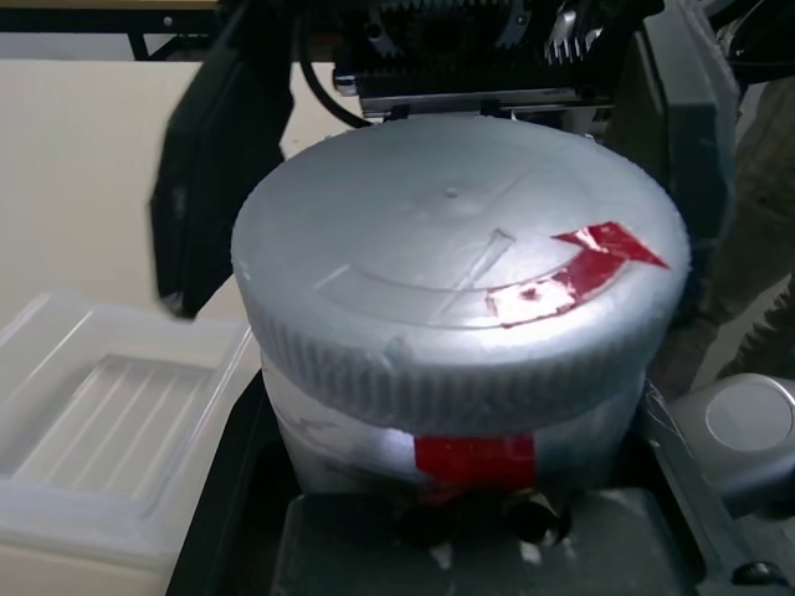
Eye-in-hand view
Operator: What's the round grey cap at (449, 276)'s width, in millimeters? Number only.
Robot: 56
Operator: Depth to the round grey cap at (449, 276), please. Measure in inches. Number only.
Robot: 2.3
